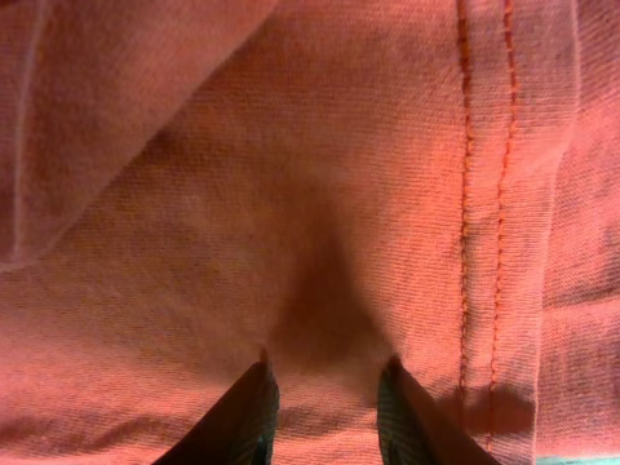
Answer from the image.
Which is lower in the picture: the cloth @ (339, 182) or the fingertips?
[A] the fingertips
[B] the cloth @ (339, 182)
A
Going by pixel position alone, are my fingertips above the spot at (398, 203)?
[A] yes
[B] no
B
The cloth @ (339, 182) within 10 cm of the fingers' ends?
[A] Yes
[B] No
A
